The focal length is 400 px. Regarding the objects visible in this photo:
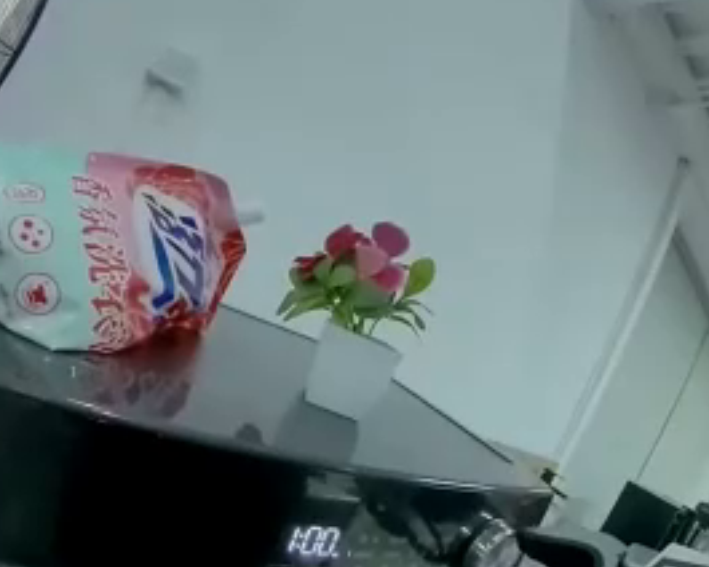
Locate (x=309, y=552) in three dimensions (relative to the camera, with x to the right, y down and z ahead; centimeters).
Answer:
(-3.1, 15.9, 20.6)

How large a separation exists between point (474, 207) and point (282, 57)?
26.70 inches

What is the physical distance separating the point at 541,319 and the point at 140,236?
1468mm

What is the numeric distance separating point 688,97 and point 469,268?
1.514 metres

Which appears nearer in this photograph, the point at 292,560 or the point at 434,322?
the point at 292,560

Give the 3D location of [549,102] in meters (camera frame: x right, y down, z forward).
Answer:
(0.650, -0.649, 1.298)

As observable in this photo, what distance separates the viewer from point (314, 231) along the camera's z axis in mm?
1030

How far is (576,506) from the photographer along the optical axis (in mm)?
2163

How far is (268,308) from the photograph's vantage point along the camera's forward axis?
3.309 feet

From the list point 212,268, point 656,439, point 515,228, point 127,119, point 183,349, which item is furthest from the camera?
point 656,439

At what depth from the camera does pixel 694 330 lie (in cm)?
252.4

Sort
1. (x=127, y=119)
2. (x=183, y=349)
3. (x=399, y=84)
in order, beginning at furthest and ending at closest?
(x=399, y=84), (x=127, y=119), (x=183, y=349)

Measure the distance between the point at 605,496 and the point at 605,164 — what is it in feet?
7.695

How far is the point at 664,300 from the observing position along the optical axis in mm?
2200

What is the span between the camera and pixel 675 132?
5.593ft

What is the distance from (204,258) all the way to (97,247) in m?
0.108

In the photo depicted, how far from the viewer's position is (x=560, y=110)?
1.329m

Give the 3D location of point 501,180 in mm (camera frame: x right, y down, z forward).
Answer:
(460, -341, 1258)

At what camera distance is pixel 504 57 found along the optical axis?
1.189 m

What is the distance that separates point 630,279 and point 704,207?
98.3 cm

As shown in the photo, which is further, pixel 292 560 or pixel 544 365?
pixel 544 365

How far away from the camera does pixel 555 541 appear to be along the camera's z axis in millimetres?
268

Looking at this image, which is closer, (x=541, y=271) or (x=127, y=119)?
(x=127, y=119)
